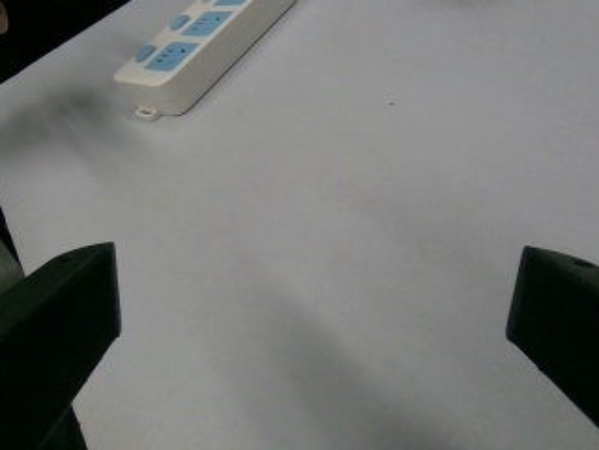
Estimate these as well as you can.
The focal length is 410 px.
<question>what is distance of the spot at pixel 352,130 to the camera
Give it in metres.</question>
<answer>0.228 m.</answer>
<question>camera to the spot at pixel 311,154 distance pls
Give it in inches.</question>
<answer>8.9 in.</answer>
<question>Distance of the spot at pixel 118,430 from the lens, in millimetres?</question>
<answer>161 mm.</answer>
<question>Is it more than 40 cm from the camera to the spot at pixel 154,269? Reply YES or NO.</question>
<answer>NO.</answer>
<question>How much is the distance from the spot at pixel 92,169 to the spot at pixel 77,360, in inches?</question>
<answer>9.8 in.</answer>
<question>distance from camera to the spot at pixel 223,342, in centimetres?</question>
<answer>17.1 cm.</answer>
